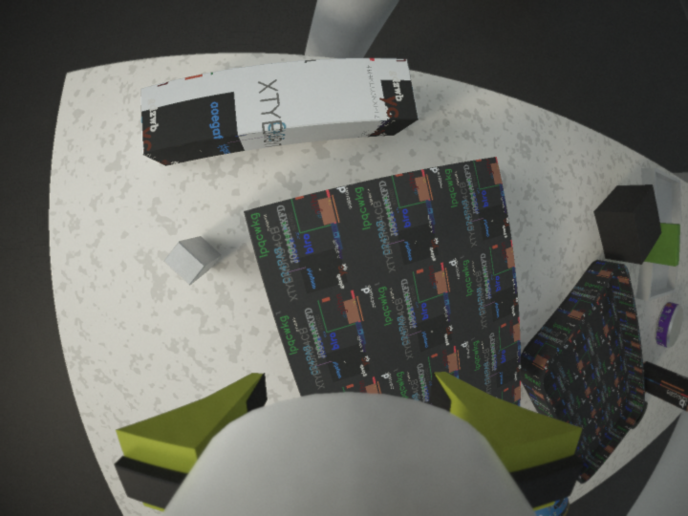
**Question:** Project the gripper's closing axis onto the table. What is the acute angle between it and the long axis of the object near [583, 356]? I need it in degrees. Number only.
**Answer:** 52

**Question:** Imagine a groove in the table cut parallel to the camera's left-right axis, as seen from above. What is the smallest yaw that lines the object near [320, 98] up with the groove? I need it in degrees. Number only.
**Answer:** 8

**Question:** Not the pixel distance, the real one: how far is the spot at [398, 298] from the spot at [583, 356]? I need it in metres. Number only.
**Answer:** 0.319

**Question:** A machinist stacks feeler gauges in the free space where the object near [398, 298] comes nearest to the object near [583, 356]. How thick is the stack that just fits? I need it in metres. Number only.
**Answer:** 0.040

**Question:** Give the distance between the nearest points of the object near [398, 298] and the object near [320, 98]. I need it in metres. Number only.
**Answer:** 0.034

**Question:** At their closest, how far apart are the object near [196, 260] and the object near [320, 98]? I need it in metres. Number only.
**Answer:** 0.057

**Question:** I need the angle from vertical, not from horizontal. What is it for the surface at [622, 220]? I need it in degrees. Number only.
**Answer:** 0

